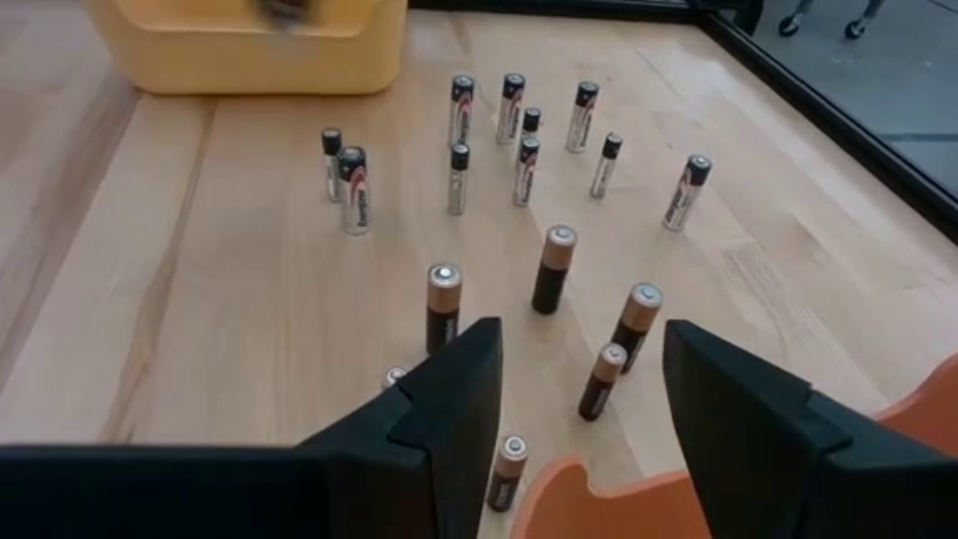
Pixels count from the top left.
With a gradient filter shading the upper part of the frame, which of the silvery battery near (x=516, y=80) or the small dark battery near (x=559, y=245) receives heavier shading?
the silvery battery

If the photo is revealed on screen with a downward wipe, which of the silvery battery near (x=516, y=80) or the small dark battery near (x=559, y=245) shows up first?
the silvery battery

